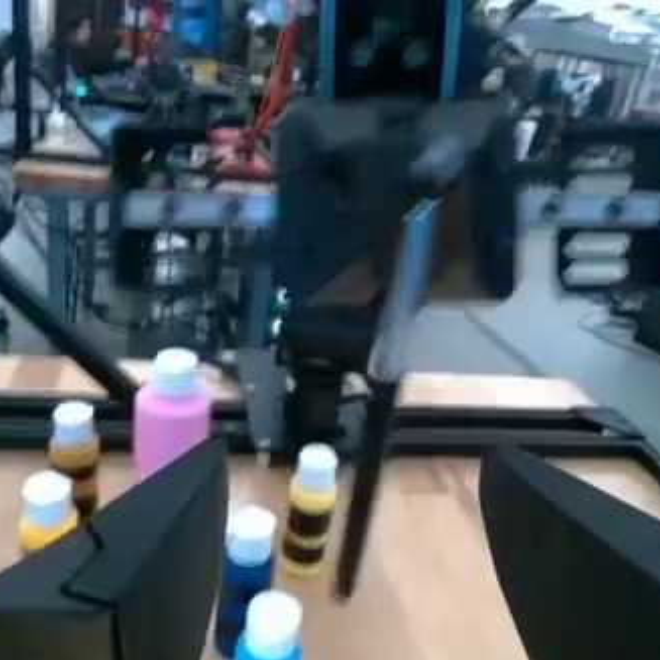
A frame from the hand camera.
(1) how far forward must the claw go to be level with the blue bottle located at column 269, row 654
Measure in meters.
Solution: 0.155
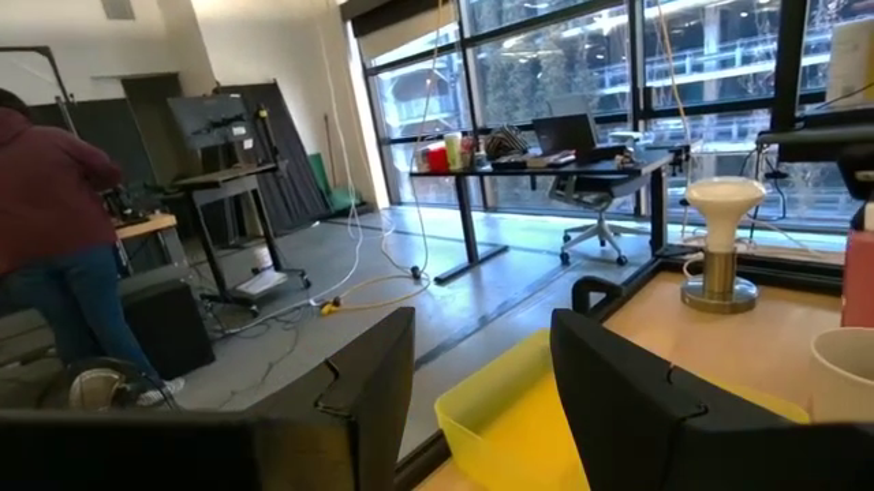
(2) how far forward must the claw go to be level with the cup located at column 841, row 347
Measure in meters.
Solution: 0.214
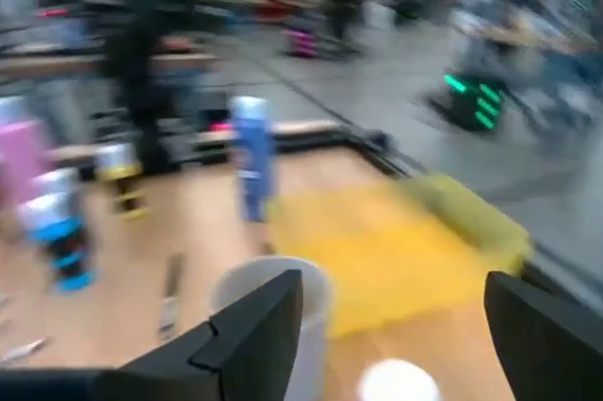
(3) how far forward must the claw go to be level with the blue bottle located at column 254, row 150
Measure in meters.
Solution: 0.412
